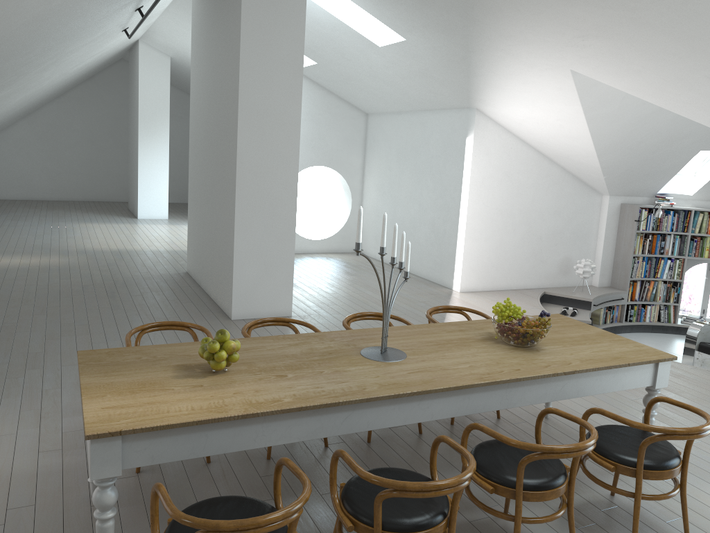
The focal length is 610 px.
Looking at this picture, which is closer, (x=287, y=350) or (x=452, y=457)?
(x=287, y=350)

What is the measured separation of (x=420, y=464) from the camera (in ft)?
12.7

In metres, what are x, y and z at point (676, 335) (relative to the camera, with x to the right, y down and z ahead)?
(5.19, 1.41, 9.93)

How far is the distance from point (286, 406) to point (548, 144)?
6.98 meters

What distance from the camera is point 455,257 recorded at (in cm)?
898

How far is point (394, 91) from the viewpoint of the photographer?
9.41m

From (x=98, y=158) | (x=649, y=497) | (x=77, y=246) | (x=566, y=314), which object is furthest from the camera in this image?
(x=98, y=158)

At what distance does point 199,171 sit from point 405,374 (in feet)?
19.1

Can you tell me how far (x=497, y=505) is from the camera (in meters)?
3.47

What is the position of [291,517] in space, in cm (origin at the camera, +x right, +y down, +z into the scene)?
(-21, 91, 208)

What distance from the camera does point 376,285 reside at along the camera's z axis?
9009 mm

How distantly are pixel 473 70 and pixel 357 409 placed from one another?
542 cm

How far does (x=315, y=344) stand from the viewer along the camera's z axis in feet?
11.8

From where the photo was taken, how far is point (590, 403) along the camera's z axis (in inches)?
199

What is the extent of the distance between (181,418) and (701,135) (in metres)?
8.13

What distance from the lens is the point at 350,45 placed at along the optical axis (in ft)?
27.3

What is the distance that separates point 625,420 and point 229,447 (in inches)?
74.9

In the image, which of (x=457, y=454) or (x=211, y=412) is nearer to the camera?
(x=211, y=412)

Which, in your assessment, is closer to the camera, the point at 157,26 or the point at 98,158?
the point at 157,26

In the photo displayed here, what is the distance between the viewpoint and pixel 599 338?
4.08 m

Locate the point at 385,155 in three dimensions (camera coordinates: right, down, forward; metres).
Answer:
(0.55, -1.63, 10.86)

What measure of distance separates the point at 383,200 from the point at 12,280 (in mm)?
5920

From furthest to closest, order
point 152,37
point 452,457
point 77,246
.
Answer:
point 152,37
point 77,246
point 452,457
